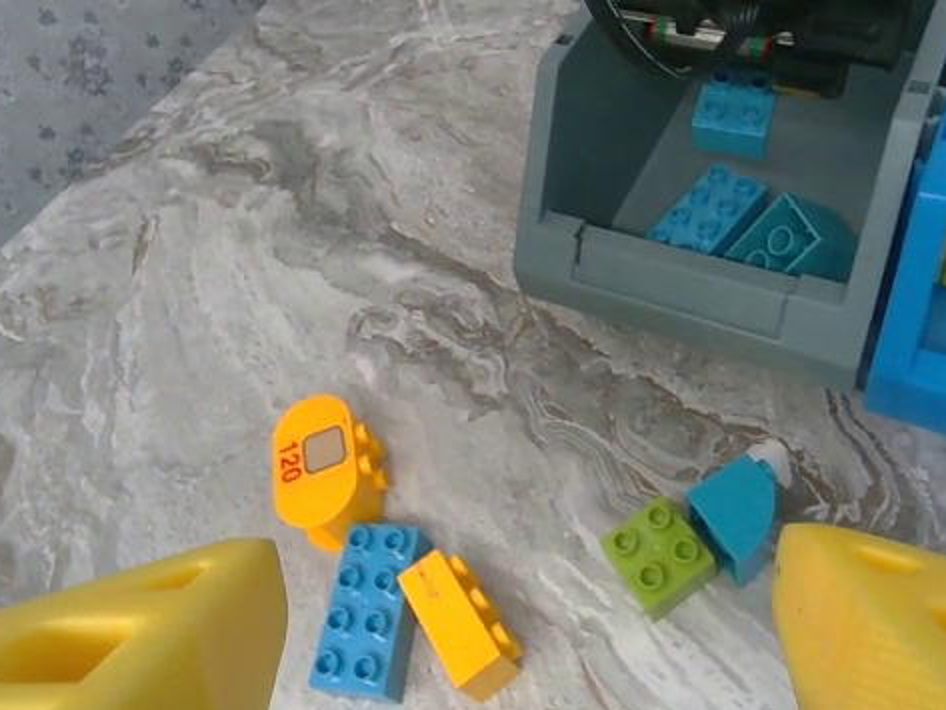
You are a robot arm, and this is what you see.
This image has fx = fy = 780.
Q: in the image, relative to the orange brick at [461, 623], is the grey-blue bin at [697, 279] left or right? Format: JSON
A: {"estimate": "right"}
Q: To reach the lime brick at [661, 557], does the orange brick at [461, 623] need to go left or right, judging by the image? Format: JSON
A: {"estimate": "right"}
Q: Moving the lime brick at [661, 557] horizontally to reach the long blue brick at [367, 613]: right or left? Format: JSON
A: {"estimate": "left"}
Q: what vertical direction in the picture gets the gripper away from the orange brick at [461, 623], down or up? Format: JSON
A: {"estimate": "up"}
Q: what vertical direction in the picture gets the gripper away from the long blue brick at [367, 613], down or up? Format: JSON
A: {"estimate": "up"}
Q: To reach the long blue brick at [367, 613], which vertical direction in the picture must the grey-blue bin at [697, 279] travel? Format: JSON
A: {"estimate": "down"}
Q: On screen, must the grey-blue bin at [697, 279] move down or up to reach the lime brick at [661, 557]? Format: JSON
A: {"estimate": "down"}
